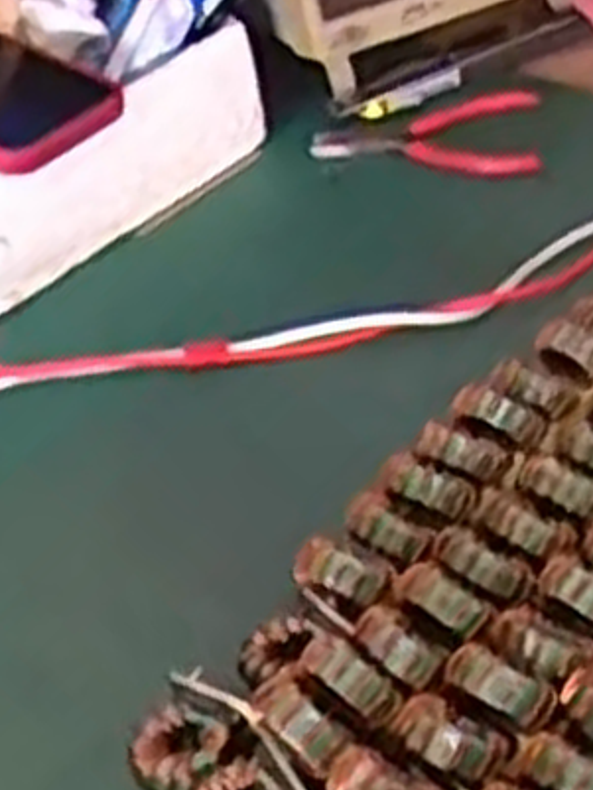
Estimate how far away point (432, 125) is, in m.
0.803
